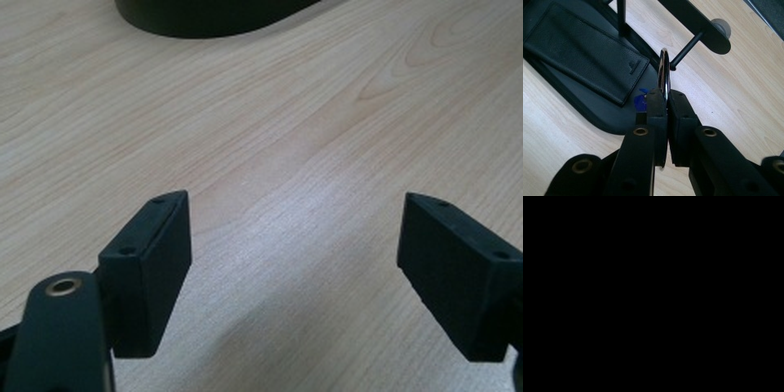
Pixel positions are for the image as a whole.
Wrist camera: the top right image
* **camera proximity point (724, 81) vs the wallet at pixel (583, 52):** the wallet at pixel (583, 52)
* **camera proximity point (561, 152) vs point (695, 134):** point (695, 134)
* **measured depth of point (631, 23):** 32.4 cm
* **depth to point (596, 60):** 29.7 cm
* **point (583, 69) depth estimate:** 29.0 cm
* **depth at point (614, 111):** 30.5 cm
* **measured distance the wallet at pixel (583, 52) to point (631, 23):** 10.2 cm
